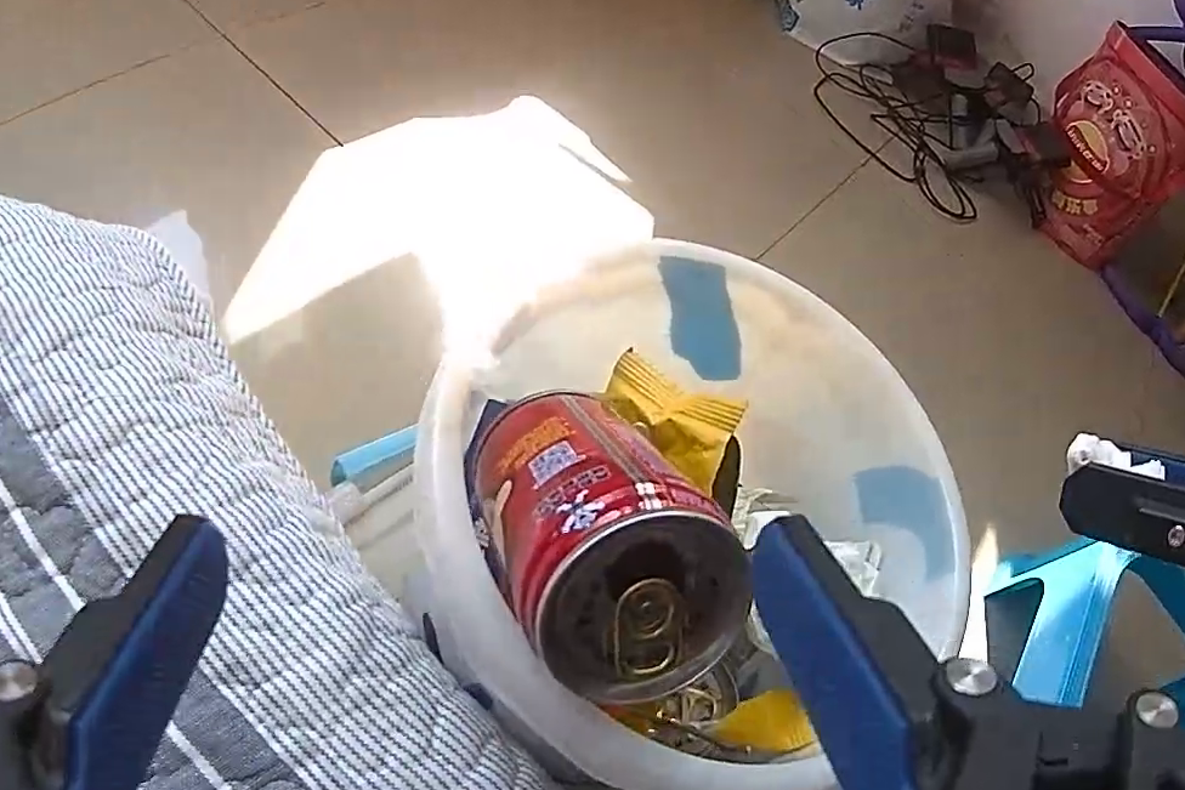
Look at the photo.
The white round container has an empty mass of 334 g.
- Find the true width of the red can at (608,536).
- around 6cm
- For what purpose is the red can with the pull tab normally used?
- It is normally used to hold a beverage or other canned contents.
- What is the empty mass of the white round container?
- 334 g
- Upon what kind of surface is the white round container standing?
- It is standing on a beige tiled floor.
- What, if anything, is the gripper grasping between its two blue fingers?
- Nothing; the gripper is open.
